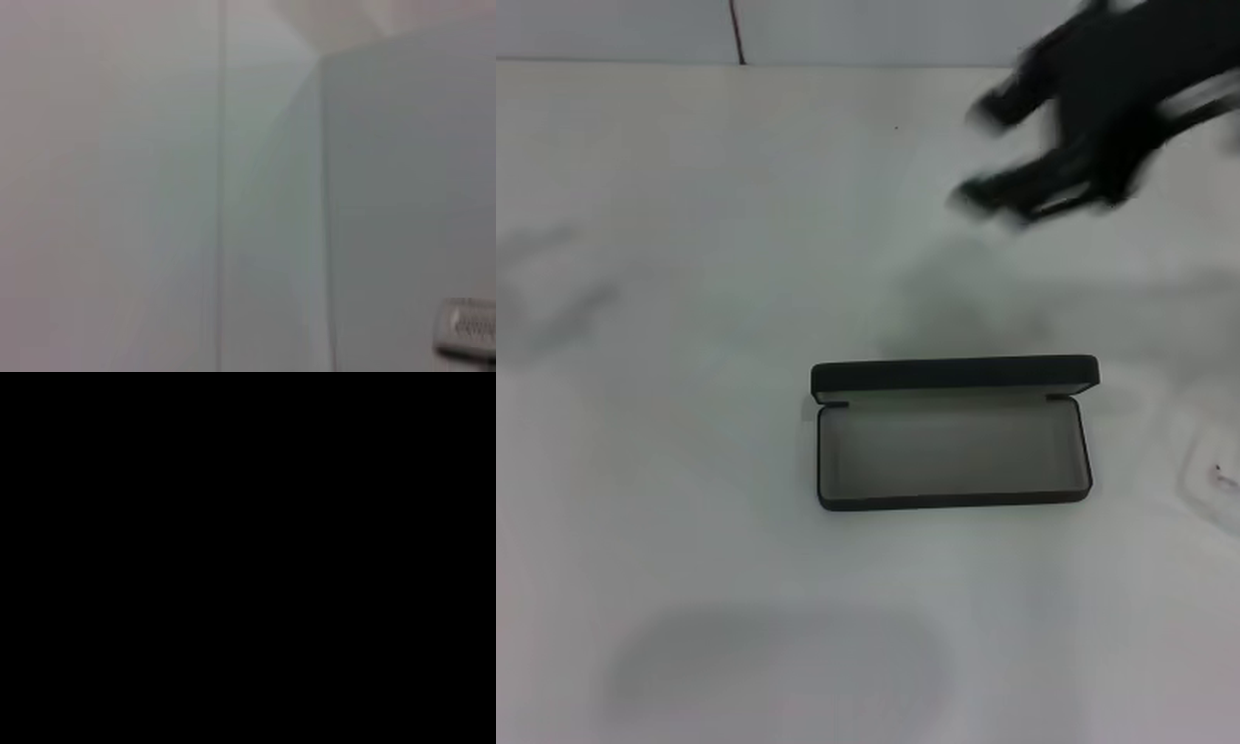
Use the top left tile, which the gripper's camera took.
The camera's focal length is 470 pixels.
Q: Could you tell me how far apart point (429, 55) and point (145, 172) really are in inches?
A: They're about 27.9 inches apart.
Q: Figure out the depth difference between point (319, 168) and the closer point (182, 98)
Give it in inches.
A: Approximately 15.6 inches.
Q: dist point (319, 168) to point (57, 323) in inches?
A: It's about 29.2 inches.
Q: Quick one: depth of point (387, 336) in inches?
A: Approximately 35.8 inches.
Q: depth of point (57, 323)
Give it in inches.
A: The camera is 17.4 inches from point (57, 323).
Q: How far does point (429, 55) lie from the point of view of this shot in inches?
A: 39.5 inches from the camera.
Q: Tell me by how much point (302, 47) is farther from the camera than point (145, 172). Give it in inches.
A: 22.5 inches more distance.
